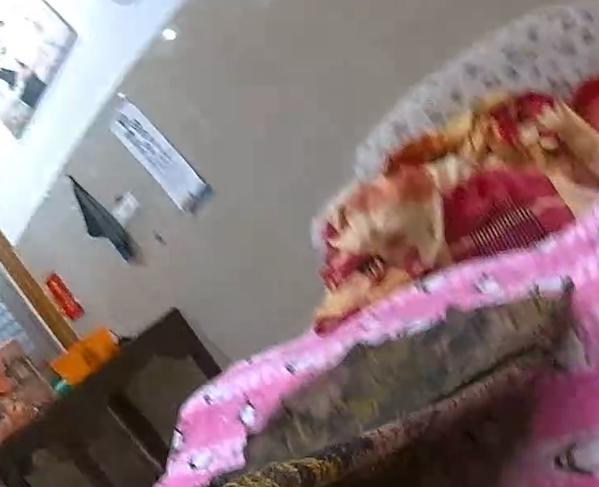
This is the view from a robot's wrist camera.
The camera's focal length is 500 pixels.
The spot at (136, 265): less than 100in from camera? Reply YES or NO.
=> YES
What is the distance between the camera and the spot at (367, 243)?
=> I'd estimate 103.3cm.
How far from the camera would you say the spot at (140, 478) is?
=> It's about 179.1cm away.
